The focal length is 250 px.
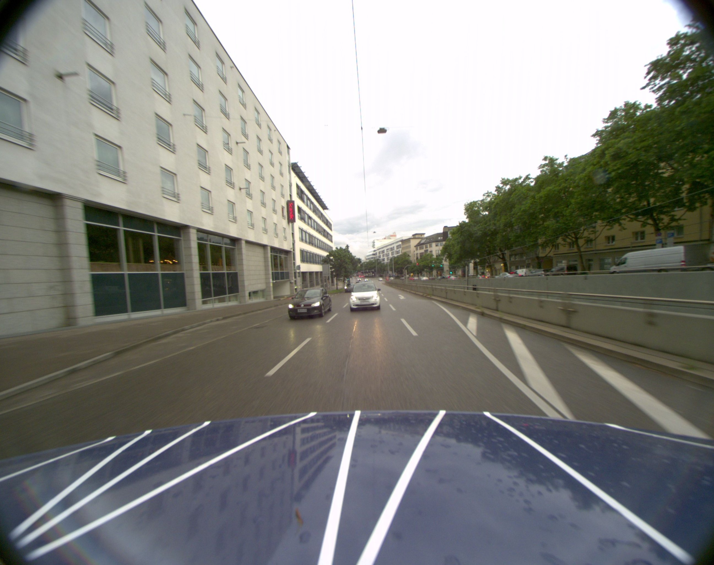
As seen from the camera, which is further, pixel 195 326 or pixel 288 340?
pixel 195 326

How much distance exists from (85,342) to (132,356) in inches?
93.4

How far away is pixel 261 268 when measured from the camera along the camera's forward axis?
2666 cm

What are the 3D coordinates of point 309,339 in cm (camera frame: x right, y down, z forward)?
(-152, 167, 773)

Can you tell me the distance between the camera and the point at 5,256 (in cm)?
804

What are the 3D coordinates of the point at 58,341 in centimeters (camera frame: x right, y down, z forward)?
(-882, 164, 738)

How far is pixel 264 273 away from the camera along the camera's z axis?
1086 inches

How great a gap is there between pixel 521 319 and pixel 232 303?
66.7 ft

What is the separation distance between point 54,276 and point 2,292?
1.44 m

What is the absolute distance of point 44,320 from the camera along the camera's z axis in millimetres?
8906

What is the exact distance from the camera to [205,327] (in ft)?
35.3

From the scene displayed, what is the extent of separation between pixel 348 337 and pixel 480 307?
6435mm

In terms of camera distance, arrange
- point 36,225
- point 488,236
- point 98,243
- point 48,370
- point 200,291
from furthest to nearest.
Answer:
point 488,236
point 200,291
point 98,243
point 36,225
point 48,370

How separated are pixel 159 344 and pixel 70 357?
6.49 feet

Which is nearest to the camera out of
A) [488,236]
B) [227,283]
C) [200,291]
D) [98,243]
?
[98,243]

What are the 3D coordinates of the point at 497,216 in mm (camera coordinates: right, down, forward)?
(26043, -12716, 46886)

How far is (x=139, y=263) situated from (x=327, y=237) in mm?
53990

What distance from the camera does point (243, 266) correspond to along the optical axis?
22.1 metres

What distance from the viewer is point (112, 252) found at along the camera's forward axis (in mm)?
12162

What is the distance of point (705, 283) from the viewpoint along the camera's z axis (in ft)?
32.3

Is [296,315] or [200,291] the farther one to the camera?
[200,291]

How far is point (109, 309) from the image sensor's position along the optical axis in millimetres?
11179
